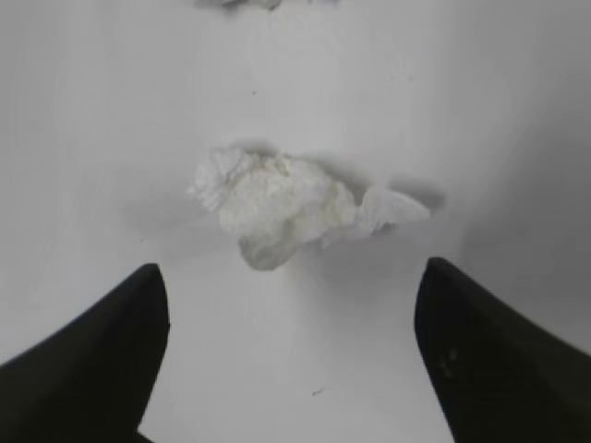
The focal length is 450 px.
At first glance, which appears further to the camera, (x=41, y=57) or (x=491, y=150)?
(x=41, y=57)

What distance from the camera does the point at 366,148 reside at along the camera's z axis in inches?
6.21

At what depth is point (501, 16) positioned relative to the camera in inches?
5.34

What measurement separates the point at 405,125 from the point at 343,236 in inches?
1.83

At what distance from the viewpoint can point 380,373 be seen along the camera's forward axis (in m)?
0.185

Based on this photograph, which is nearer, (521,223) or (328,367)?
(521,223)

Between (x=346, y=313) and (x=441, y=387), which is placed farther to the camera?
(x=346, y=313)

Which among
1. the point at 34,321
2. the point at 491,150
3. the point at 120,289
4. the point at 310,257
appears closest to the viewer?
the point at 120,289

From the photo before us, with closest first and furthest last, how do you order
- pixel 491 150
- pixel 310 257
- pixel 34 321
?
pixel 491 150 < pixel 310 257 < pixel 34 321

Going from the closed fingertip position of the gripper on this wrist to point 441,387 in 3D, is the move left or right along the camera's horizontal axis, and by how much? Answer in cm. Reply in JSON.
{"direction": "right", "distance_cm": 3.5}

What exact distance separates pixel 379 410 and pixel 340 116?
12.4 centimetres

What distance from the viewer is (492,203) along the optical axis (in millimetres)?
152

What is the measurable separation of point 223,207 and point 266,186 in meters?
0.021

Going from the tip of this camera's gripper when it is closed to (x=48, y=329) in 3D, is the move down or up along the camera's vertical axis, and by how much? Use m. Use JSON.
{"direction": "down", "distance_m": 0.038}

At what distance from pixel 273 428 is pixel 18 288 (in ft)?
0.465

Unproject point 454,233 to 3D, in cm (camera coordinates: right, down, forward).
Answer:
(5.5, 1.0, 15.9)

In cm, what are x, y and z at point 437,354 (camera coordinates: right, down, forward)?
(3.3, 3.6, 10.8)

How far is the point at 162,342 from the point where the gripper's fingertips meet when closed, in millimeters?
35

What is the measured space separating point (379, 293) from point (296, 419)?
7.7 cm

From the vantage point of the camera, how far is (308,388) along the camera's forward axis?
0.650 ft

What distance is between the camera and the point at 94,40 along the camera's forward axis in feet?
0.565

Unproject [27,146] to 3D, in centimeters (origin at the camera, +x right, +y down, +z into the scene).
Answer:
(-11.6, -2.5, 19.6)

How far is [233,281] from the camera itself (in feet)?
0.625

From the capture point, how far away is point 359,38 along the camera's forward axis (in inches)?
5.82

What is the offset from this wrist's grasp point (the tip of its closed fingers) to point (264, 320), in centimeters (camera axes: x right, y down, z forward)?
(-1.3, 2.4, 7.2)

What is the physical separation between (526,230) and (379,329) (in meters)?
0.066

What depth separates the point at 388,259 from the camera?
6.63 inches
